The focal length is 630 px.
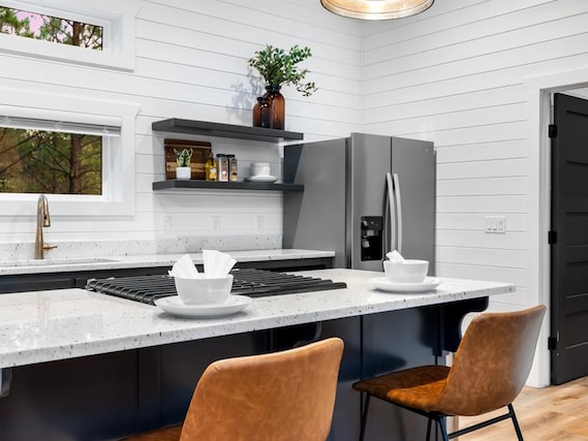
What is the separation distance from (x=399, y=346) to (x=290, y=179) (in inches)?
107

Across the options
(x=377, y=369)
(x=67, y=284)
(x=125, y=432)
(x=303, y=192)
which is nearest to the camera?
(x=125, y=432)

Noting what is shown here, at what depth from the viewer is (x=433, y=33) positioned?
494 cm

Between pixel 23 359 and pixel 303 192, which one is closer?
pixel 23 359

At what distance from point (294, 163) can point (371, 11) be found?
2350mm

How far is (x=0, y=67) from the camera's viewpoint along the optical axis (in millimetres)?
3636

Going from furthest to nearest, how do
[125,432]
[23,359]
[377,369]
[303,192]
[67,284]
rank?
[303,192] > [67,284] > [377,369] > [125,432] > [23,359]

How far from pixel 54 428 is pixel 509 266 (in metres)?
3.56

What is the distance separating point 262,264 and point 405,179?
52.5 inches

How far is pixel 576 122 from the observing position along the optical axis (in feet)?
14.7

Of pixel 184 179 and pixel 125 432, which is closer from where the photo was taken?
pixel 125 432

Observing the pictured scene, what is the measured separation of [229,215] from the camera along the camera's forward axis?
15.4 feet

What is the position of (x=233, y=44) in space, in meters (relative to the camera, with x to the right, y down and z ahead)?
(-0.46, -1.32, 4.71)

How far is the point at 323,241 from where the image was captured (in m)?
4.55

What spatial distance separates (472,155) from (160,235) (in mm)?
2346

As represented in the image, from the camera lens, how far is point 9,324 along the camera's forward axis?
148 centimetres

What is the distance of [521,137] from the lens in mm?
4348

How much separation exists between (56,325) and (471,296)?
1.36 metres

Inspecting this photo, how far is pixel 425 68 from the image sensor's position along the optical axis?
5.02m

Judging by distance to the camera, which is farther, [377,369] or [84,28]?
[84,28]

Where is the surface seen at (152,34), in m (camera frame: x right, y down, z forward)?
(-0.96, -1.26, 4.26)

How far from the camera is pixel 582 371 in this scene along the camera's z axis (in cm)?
453

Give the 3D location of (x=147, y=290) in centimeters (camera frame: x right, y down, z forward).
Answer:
(-45, 21, 192)
